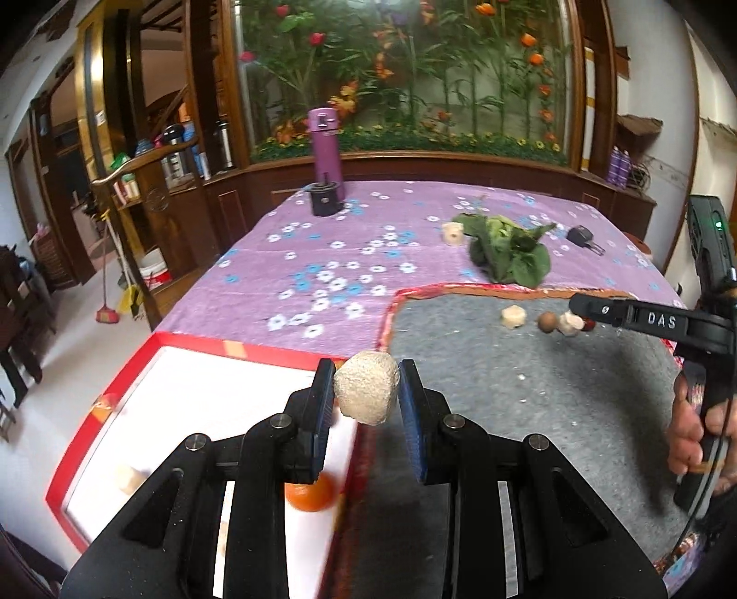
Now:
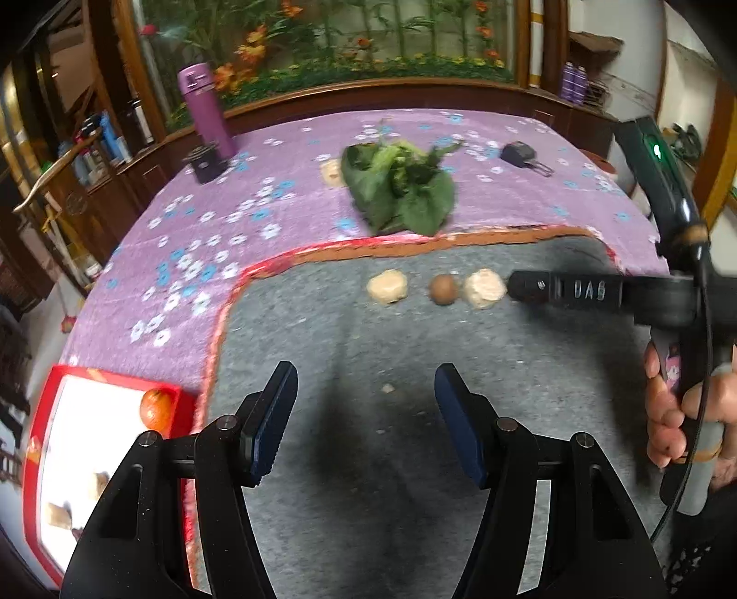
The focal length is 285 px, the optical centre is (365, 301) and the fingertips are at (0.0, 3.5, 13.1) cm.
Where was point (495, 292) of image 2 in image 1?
[576, 327]
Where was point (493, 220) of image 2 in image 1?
[568, 283]
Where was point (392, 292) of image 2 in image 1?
[517, 320]
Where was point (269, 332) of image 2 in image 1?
[431, 336]
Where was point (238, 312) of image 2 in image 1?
[403, 319]
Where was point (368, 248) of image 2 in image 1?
[494, 290]
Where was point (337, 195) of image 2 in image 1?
[457, 251]
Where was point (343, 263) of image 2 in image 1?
[479, 298]
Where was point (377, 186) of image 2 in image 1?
[500, 249]
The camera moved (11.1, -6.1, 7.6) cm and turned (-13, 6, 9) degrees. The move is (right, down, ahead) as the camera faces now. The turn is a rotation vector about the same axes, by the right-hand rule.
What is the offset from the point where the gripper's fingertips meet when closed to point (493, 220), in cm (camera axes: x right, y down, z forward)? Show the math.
In image 1: (568, 283)
Lens distortion: too large to triangulate
Depth by eye ≈ 26.4 cm
Right of the camera ≈ 13.2 cm
Down from the camera ≈ -8.3 cm
From the fingertips = (right, down, depth) − fingertips = (13.2, -8.3, 26.4) − (0.0, 3.5, 13.1) = (13.2, -11.8, 13.3) cm
Would the fingertips close on that exact spot? no
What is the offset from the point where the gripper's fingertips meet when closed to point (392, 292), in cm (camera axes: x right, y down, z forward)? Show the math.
In image 1: (517, 320)
Lens distortion: too large to triangulate
Depth by eye ≈ 20.8 cm
Right of the camera = (x − centre x) × depth / focal length = (392 − 365) × 20.8 / 285 = 2.0 cm
Down from the camera = (y − centre y) × depth / focal length = (292 − 301) × 20.8 / 285 = -0.7 cm
From the fingertips = (right, down, depth) − fingertips = (2.0, -0.7, 20.8) − (0.0, 3.5, 13.1) = (2.0, -4.2, 7.7) cm
Would the fingertips close on that exact spot? no
